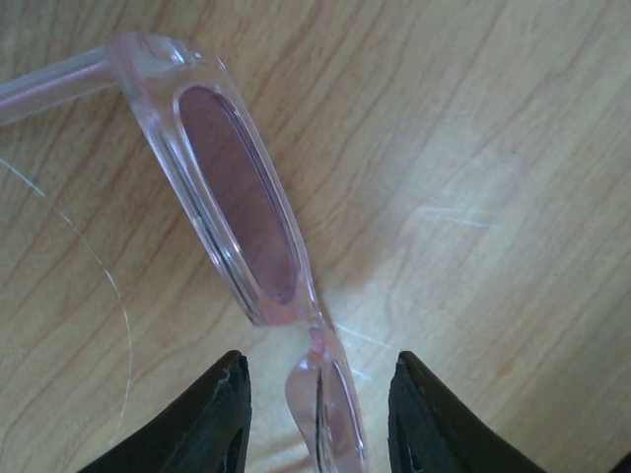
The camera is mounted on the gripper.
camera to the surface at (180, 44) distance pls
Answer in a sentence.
The estimated depth of the surface at (180, 44) from the camera is 9.5cm.
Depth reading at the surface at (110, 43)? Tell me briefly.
Measured from the camera, the surface at (110, 43) is 9.4cm away.
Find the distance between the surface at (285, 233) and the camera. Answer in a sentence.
From the look of it, the surface at (285, 233) is 11.2cm from the camera.
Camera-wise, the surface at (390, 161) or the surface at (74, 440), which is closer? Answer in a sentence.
From the camera's viewpoint, the closer of the surface at (390, 161) and the surface at (74, 440) is the surface at (390, 161).
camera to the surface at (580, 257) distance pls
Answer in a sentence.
The distance between the lens and the surface at (580, 257) is 12.0cm.
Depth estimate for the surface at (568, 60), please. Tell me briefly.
The surface at (568, 60) sits 10.2cm from the camera.
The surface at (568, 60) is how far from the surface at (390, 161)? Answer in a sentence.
The Euclidean distance from the surface at (390, 161) to the surface at (568, 60) measures 5.4cm.
